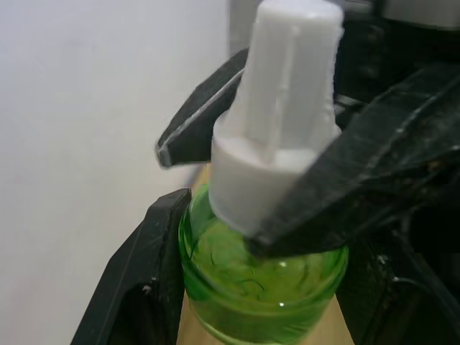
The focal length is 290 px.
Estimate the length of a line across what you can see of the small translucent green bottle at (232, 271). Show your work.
Real size: about 4.0 cm
Endpoints: (180, 248), (324, 312)
Apparent size = sqrt((324 - 180)^2 + (312 - 248)^2) = 158 px
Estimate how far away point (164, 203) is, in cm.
7.3
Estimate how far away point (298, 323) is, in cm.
6.9
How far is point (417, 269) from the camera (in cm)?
5.8
